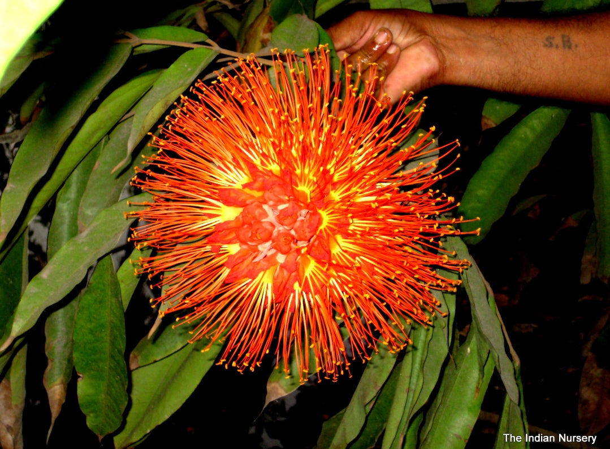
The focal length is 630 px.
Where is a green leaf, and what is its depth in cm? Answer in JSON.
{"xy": [64, 314], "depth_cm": 45.3}
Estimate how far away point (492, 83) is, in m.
0.484
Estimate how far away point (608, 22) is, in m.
0.482
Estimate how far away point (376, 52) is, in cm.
46.6
